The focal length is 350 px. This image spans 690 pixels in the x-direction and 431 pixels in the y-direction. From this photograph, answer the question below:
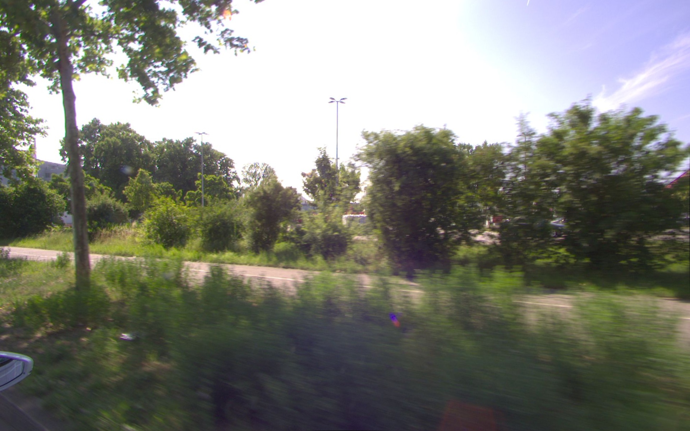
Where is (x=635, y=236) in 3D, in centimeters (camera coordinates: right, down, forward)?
(684, 33, 831)

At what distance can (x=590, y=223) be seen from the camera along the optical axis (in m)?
8.72

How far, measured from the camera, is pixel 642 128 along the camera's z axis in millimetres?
7569

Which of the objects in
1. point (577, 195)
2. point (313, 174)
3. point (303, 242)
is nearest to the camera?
point (577, 195)

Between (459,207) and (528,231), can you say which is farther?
(459,207)

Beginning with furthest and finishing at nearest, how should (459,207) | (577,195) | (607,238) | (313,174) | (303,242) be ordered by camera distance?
1. (313,174)
2. (303,242)
3. (459,207)
4. (607,238)
5. (577,195)

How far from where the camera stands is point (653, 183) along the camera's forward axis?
7.66 m

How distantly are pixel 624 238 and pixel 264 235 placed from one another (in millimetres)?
11523

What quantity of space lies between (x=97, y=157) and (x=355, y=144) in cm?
7709

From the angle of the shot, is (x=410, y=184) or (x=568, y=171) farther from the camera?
(x=410, y=184)

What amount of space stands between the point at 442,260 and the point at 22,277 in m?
11.1

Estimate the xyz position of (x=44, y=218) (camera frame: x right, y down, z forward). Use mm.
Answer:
(-26139, -262, 30643)

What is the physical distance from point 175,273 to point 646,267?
10535mm

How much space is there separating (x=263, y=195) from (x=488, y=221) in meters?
8.12

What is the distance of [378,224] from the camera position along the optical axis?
972 cm

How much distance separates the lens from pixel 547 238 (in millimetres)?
8807

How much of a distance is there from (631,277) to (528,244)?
7.17 ft

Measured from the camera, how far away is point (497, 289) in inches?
298

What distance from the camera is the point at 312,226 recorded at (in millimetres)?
12433

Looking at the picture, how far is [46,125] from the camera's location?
1900 cm

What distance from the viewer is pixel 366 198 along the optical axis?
34.9 feet

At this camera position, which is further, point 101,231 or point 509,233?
point 101,231

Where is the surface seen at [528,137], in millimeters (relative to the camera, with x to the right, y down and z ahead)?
(4817, -2153, 9291)
